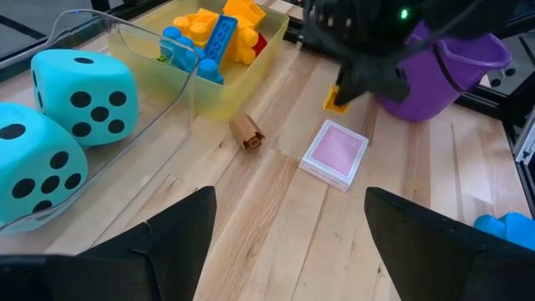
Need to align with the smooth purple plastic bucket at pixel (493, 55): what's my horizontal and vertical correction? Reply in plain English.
Go 31.1 centimeters right and 5.6 centimeters up.

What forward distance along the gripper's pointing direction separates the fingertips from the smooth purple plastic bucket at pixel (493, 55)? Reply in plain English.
31.4 centimeters ahead.

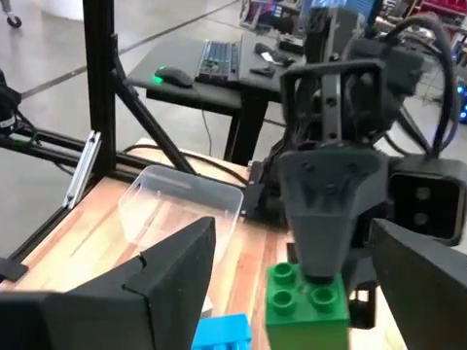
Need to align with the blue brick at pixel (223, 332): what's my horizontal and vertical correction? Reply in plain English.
Go 6.8 centimeters left and 30.2 centimeters down.

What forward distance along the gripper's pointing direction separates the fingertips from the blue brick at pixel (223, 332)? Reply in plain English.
24.0 centimeters ahead.

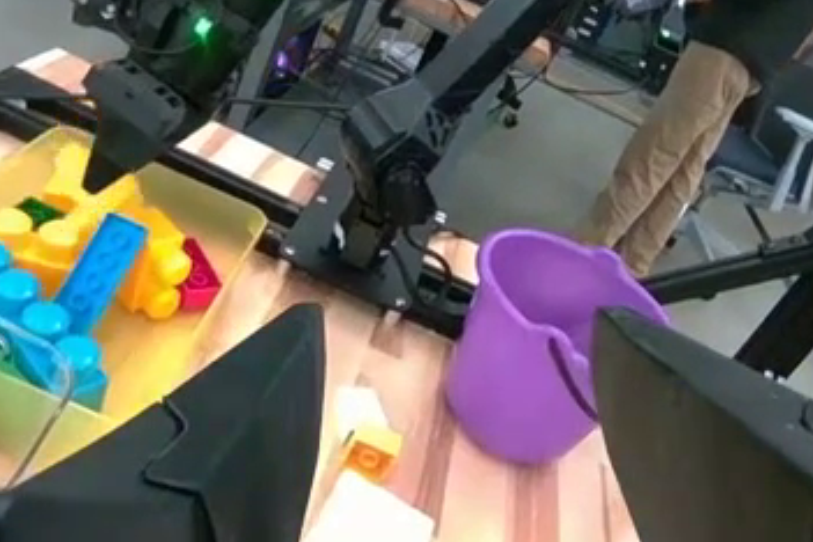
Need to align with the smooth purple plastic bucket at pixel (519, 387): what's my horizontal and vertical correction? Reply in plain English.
Go 7.4 centimeters right and 24.2 centimeters down.

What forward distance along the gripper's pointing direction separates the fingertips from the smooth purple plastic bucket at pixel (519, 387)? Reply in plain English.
35.9 centimeters ahead.

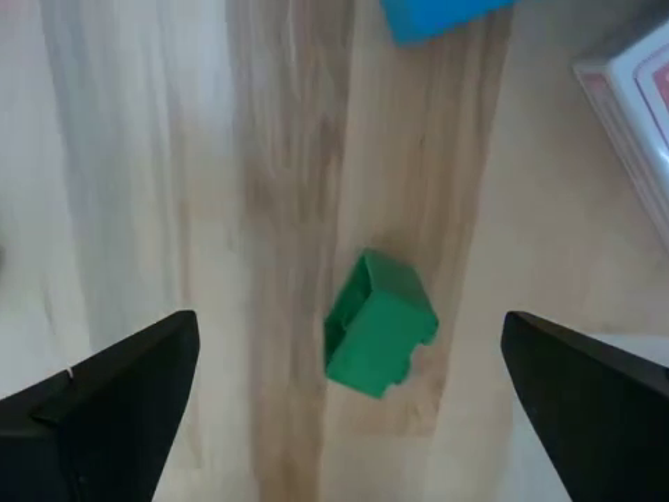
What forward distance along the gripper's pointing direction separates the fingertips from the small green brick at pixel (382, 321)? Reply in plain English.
1.3 centimeters ahead.

